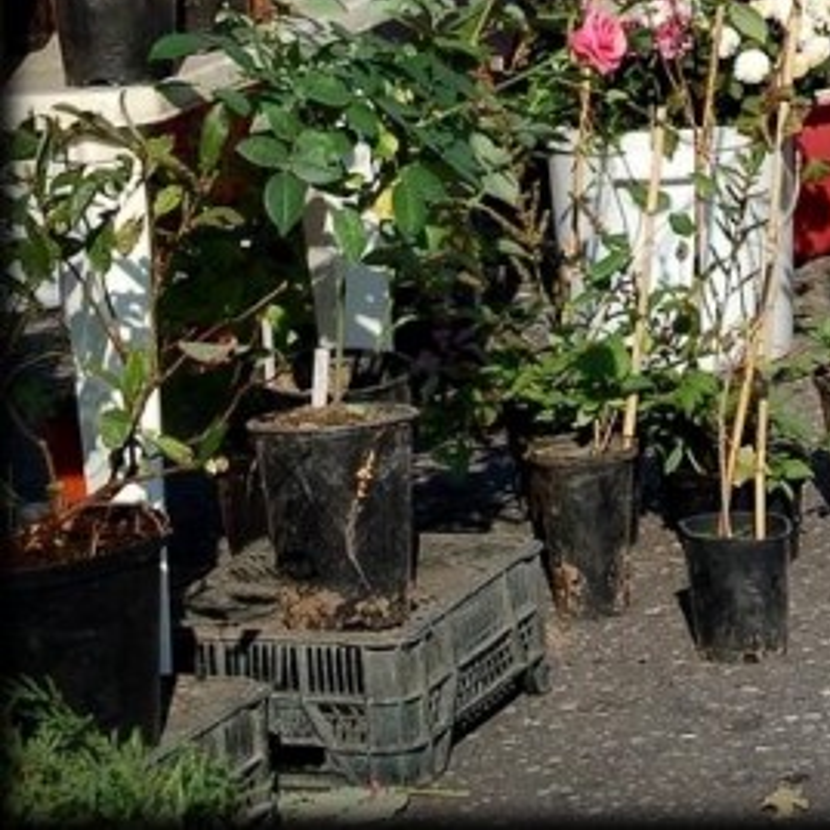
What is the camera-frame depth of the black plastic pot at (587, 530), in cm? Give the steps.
Edge pixels: (577, 443), (573, 619)
Actual size across the view: about 22.3 cm
Apparent size = sqrt((577 - 573)^2 + (619 - 443)^2) = 176 px
Focal length: about 6060 px
Distance = focal length * actual size / apparent size = 6060 * 22.3 / 176 = 767.8 cm
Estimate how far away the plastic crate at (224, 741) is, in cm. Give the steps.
Edge pixels: (241, 678), (242, 818)
Actual size across the view: about 15.1 cm
Apparent size = sqrt((242 - 241)^2 + (818 - 678)^2) = 140 px
Distance = focal length * actual size / apparent size = 6060 * 15.1 / 140 = 653.6 cm
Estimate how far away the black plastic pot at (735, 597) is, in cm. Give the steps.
Edge pixels: (735, 514), (735, 663)
Actual size across the view: about 18.5 cm
Apparent size = 663 - 514 = 149 px
Distance = focal length * actual size / apparent size = 6060 * 18.5 / 149 = 752.4 cm
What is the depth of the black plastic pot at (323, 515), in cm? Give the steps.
Edge pixels: (331, 403), (331, 627)
Actual size across the view: about 25.5 cm
Apparent size = 627 - 403 = 224 px
Distance = focal length * actual size / apparent size = 6060 * 25.5 / 224 = 689.9 cm
